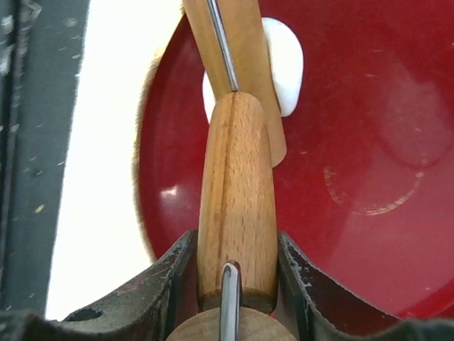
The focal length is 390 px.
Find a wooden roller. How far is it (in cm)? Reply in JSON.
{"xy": [236, 216], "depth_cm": 12.6}
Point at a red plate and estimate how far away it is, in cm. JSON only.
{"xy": [442, 126], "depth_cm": 25.3}
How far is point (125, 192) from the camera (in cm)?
23.0
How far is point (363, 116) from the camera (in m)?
0.241
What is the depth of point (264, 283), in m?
0.094
